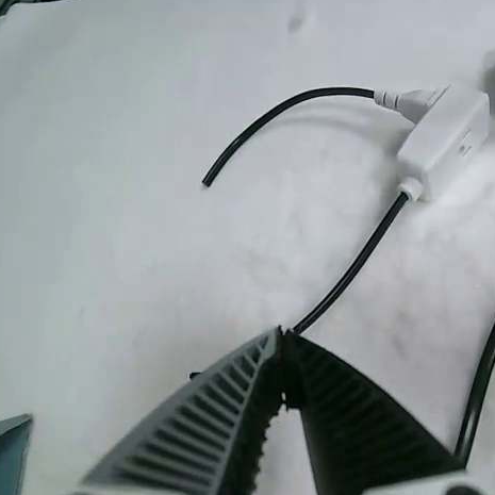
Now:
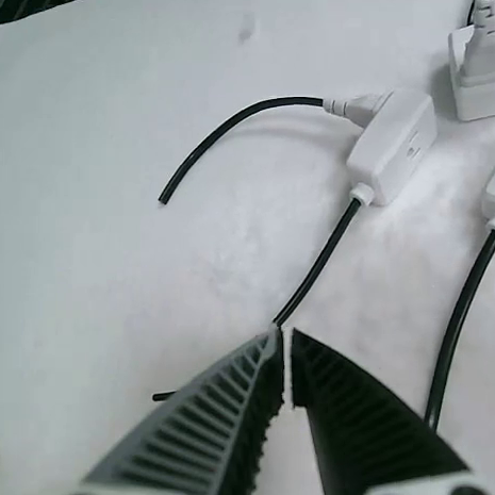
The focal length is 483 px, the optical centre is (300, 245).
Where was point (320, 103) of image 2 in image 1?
[371, 95]
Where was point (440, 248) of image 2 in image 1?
[487, 248]
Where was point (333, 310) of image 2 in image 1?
[373, 303]
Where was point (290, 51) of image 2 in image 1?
[340, 41]
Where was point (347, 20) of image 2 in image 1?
[401, 13]
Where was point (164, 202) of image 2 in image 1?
[207, 185]
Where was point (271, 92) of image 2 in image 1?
[321, 81]
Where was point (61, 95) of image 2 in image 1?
[110, 74]
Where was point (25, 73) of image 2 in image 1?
[75, 51]
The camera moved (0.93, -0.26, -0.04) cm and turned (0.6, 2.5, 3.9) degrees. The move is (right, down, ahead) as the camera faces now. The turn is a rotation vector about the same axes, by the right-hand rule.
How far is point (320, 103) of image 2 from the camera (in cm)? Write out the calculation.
Same point in image 1: (371, 95)
Lens distortion: small
Without the rotation = (371, 95) rotated by (-0.6, -2.5, -3.9) degrees = (339, 98)
Parallax in x = 339 − 320 = 19 px
Pixels from centre = 339 − 300 = 39 px
Depth = (focal length × move right − pixels from centre × move ahead) / parallax = (483 × 0.93 − 39 × (-0.04)) / 19 = (449.19 − (-1.56)) / 19 = 450.75 / 19 = 23.7 cm
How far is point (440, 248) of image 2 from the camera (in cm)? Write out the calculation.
Same point in image 1: (487, 248)
Lens distortion: small
Without the rotation = (487, 248) rotated by (-0.6, -2.5, -3.9) degrees = (463, 241)
Parallax in x = 463 − 440 = 23 px
Pixels from centre = 463 − 300 = 163 px
Depth = (focal length × move right − pixels from centre × move ahead) / parallax = (483 × 0.93 − 163 × (-0.04)) / 23 = (449.19 − (-6.52)) / 23 = 455.71 / 23 = 19.8 cm
